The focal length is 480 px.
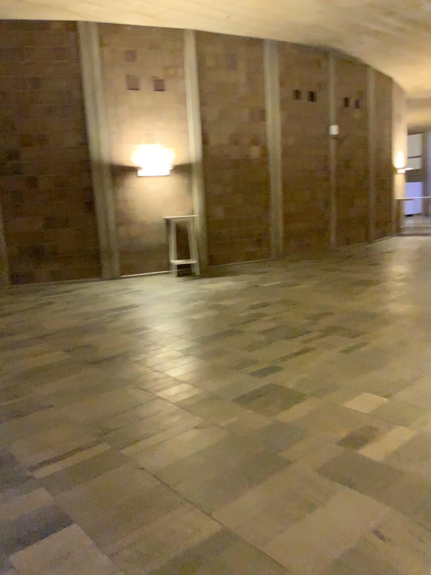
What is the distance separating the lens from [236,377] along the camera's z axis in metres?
3.75

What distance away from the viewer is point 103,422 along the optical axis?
10.1 feet

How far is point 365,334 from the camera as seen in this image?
466 centimetres

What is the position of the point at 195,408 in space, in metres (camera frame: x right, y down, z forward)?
(-0.13, 0.86, 3.21)

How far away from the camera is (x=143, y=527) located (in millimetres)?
2059

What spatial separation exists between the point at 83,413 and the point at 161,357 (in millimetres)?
1186

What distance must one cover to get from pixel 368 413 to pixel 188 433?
1133 mm

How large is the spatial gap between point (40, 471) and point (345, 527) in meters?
1.57

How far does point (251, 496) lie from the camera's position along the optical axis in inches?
87.8

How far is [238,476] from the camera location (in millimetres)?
2400

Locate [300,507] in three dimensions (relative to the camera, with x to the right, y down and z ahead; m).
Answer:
(0.38, 1.01, 2.13)

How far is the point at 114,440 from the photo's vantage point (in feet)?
9.31

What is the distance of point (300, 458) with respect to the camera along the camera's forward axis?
8.32 feet

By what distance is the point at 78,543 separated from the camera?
1.99 m

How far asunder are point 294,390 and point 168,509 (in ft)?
4.92

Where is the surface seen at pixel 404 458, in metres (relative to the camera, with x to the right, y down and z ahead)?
(0.98, 0.92, 2.48)
